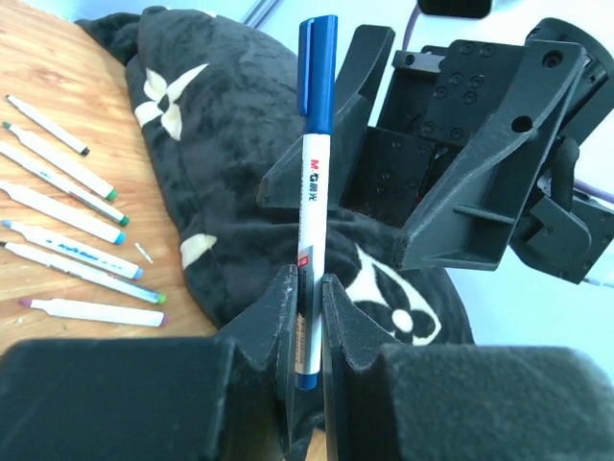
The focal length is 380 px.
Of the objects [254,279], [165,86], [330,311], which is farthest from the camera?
[165,86]

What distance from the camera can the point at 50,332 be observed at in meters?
0.265

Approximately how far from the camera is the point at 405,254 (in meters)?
0.120

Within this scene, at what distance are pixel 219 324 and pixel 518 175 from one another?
0.984ft

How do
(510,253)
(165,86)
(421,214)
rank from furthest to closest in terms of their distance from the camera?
(510,253) → (165,86) → (421,214)

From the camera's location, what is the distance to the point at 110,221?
0.371 metres

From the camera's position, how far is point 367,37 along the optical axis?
19.6 centimetres

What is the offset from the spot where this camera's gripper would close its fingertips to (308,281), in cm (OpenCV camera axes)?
(-0.1, 0.0, -0.7)

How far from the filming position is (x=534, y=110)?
0.148 meters

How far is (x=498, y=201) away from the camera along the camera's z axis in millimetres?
168

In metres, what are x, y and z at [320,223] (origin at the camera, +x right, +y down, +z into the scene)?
(0.003, -0.004, 0.138)

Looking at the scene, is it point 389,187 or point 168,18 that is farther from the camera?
point 168,18

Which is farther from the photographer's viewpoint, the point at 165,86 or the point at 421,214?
the point at 165,86

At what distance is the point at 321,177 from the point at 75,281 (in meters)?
0.266

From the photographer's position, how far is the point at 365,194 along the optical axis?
0.707 feet

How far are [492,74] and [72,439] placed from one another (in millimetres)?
203

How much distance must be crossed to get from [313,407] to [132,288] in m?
0.188

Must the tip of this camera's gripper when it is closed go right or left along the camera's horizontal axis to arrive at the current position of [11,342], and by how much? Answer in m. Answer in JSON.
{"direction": "left", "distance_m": 0.198}

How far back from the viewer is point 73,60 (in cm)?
49.7

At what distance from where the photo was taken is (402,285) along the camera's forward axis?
34.3cm

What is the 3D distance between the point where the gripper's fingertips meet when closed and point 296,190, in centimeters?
4.3

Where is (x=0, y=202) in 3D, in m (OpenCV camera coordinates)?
(-0.252, -0.026, 0.299)

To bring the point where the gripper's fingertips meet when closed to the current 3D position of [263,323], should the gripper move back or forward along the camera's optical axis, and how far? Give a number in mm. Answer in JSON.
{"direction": "back", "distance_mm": 58}

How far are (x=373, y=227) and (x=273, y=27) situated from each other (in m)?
0.612

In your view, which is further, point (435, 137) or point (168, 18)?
point (168, 18)

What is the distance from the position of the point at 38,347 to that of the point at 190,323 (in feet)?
1.164

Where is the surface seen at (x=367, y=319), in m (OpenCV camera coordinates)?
(0.014, 0.022, 0.096)
